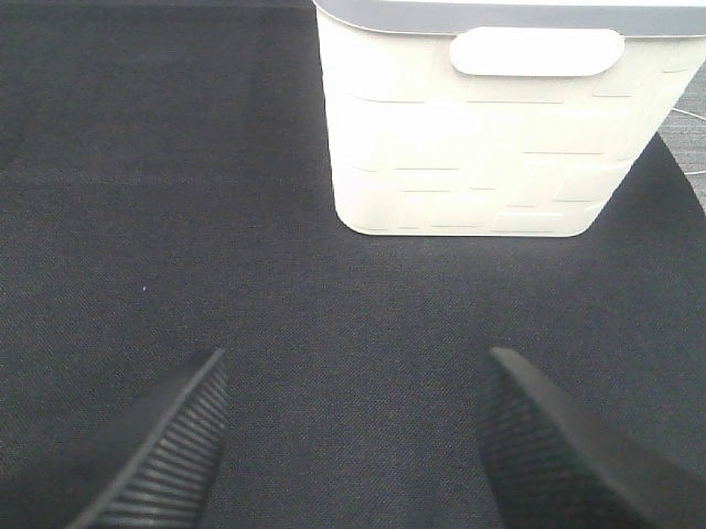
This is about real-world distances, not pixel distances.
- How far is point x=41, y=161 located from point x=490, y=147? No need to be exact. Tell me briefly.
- roughly 39 cm
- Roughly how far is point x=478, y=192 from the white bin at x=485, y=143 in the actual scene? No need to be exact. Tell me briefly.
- Best guess: 5 cm.
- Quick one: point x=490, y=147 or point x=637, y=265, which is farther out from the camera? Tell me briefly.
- Point x=637, y=265.
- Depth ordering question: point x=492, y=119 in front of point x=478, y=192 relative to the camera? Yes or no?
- yes
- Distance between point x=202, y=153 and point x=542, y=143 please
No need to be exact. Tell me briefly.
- 30 cm or so.
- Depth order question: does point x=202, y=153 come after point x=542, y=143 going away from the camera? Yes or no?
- yes
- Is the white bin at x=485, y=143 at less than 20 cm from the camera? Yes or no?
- no
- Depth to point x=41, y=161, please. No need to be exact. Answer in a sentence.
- I'd say 50 cm.
